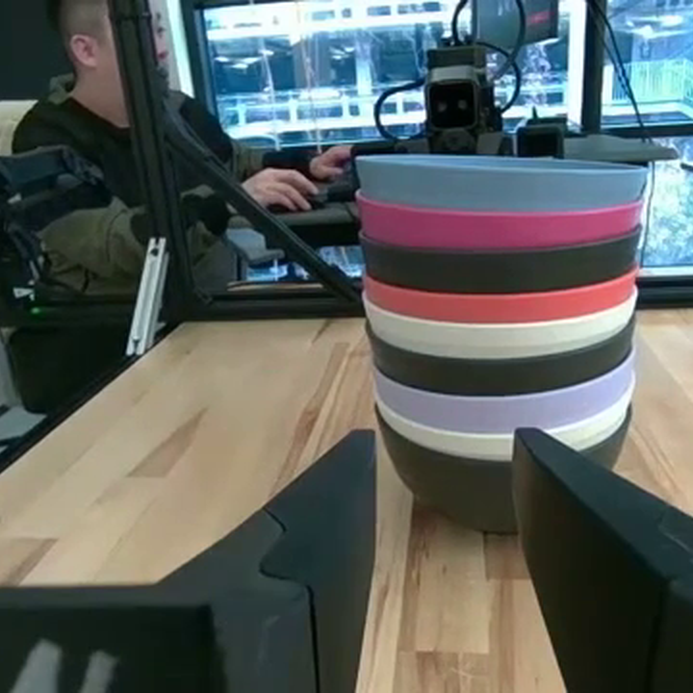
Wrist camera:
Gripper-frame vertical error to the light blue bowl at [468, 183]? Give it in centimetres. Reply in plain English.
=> The up/down move of the end effector in its own frame that lines it up with the light blue bowl at [468, 183] is 2.7 cm up.
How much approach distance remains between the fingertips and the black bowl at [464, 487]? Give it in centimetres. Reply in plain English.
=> Projected onto the approach axis, the distance from the fingertips to the black bowl at [464, 487] comes to 18.7 cm.
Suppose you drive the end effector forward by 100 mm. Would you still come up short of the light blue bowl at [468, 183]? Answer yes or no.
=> yes
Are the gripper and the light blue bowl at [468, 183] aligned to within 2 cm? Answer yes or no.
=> no
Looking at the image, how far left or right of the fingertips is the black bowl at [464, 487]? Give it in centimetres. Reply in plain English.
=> Lining my fingers up with the black bowl at [464, 487] takes a sideways move of 2.7 cm right.
